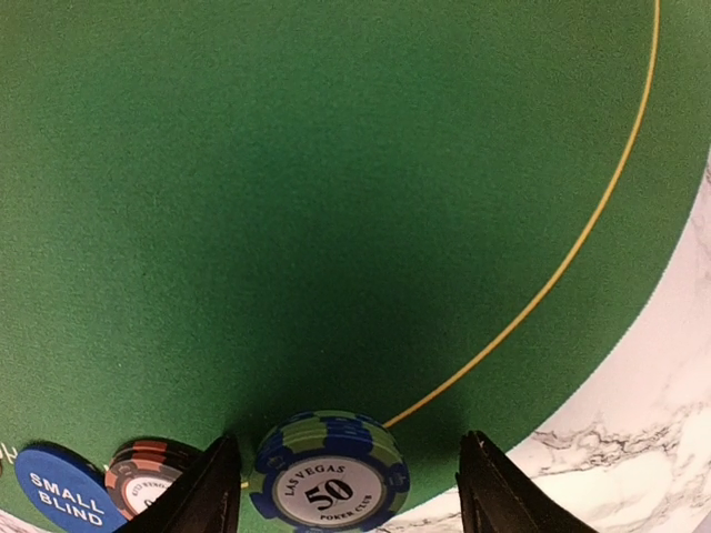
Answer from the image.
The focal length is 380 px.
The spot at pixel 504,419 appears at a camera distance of 9.7 cm.
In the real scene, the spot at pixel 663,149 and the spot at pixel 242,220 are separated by 11.5 cm, point to point.
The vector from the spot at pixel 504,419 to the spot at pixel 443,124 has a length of 8.0 cm.
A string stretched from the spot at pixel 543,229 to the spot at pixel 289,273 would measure 6.0 cm.
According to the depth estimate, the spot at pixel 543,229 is 8.3 cm from the camera.
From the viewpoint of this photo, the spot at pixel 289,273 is 8.1 cm away.
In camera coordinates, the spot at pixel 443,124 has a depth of 7.6 cm.
